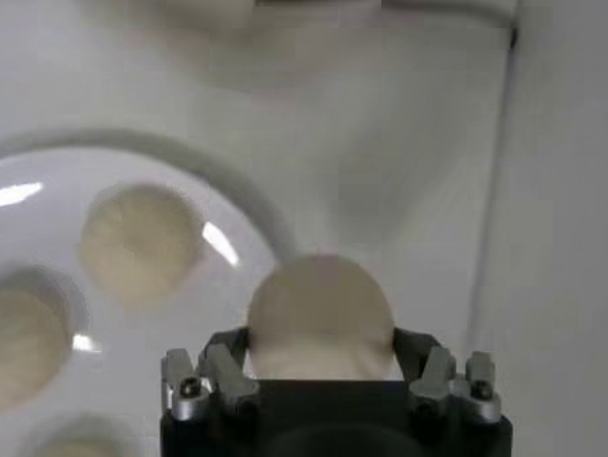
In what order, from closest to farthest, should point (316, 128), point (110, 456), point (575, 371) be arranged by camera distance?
point (575, 371) < point (110, 456) < point (316, 128)

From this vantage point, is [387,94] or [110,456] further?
[387,94]

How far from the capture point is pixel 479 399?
14.9 centimetres

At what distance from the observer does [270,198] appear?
0.42 m

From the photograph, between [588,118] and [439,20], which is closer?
[588,118]

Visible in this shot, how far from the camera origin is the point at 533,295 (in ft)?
1.17

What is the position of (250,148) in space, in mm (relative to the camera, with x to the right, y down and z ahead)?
(-51, -76, 418)

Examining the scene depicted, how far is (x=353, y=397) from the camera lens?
6.13 inches

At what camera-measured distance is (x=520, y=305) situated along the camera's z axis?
367 mm

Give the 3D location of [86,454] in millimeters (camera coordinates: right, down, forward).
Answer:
(-178, 185, 352)

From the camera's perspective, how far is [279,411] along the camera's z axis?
14.8 centimetres

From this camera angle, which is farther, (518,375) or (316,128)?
(316,128)

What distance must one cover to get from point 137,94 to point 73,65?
0.06 m

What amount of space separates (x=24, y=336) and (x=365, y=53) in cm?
41.1

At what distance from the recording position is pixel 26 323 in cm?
34.9

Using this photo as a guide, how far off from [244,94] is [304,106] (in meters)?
0.06

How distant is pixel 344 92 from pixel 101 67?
0.752ft

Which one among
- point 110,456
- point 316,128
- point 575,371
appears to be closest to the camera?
point 575,371

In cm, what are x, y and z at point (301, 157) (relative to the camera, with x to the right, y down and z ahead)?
(-0.3, -6.9, 43.2)

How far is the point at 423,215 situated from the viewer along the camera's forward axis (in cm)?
46.9

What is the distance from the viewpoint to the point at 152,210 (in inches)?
14.62

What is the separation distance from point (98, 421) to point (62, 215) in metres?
0.17

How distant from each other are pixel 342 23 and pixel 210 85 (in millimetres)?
155
